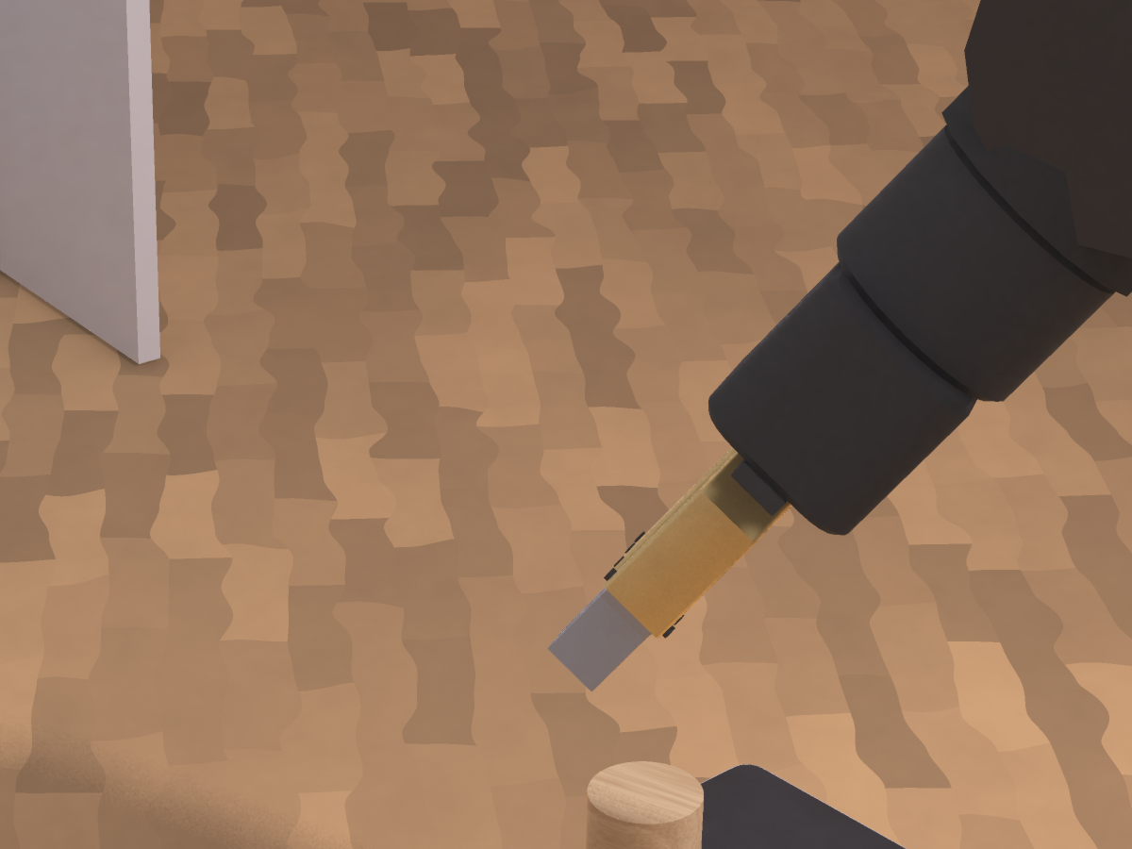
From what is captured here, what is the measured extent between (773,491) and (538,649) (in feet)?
2.00

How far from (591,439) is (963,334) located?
2.686 ft

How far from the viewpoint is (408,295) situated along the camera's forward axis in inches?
77.71

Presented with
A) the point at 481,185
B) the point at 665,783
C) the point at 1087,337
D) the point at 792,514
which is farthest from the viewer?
the point at 481,185

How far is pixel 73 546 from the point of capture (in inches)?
66.50

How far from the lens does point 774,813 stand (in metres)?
1.47

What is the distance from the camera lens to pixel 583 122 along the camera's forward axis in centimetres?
223.2

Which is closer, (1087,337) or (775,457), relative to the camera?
(775,457)

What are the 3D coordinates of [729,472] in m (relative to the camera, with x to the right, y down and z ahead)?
(0.050, 0.014, 1.034)

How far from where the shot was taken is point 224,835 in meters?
1.46

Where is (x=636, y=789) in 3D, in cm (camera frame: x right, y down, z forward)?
(2.8, 14.6, 135.6)

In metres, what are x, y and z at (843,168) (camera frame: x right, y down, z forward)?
(0.177, -0.164, 2.170)

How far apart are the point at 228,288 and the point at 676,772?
0.69m

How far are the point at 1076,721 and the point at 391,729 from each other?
1.032 feet

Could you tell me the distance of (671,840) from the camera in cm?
133.9

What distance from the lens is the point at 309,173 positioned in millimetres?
2140

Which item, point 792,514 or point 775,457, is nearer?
point 775,457

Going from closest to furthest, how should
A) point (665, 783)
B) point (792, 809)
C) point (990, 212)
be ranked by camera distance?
1. point (990, 212)
2. point (665, 783)
3. point (792, 809)

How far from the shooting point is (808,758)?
5.008ft

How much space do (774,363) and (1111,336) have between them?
974mm

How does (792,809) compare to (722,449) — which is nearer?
(792,809)

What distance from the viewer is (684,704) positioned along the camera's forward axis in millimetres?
1567

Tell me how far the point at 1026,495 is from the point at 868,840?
36.0 centimetres
